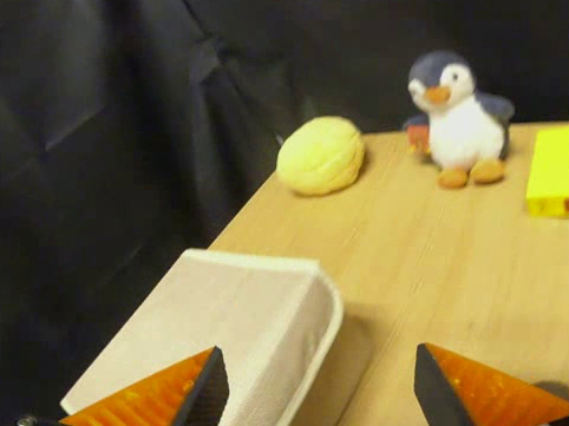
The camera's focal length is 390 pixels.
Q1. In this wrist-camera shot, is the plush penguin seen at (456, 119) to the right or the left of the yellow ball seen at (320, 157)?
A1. Right.

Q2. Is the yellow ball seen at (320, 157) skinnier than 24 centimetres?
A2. Yes.

